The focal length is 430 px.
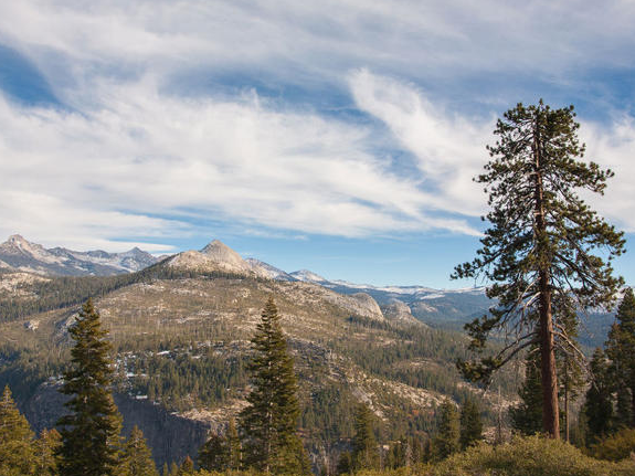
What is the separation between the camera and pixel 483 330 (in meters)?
18.7

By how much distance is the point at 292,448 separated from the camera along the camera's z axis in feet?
127

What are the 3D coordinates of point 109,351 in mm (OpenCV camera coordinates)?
(-13650, 7405, 28036)

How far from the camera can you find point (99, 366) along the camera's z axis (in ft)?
90.5

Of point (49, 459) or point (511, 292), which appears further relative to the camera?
point (49, 459)

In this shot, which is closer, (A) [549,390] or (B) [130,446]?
(A) [549,390]

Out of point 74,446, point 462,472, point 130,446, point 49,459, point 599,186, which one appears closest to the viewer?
point 462,472

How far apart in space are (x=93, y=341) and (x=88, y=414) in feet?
14.9

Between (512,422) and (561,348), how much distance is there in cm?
4004

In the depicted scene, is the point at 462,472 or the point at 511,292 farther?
the point at 511,292

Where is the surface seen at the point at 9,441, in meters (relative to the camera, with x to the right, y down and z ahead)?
(-22.25, 14.58, 30.86)

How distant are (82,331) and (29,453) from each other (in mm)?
13159

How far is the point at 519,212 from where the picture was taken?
59.6 feet

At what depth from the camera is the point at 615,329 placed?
133 feet

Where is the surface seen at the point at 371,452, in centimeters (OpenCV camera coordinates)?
(839, 3407, 7164)

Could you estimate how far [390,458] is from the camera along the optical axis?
258 ft

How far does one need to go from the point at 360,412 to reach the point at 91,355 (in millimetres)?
53204

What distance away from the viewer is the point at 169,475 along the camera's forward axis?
74027 mm

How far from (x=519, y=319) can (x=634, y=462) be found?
358 inches

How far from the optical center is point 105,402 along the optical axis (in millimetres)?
27377

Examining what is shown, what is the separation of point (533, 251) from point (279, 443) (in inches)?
1158

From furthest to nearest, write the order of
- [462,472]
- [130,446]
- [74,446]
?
[130,446] → [74,446] → [462,472]

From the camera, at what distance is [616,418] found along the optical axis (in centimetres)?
4687
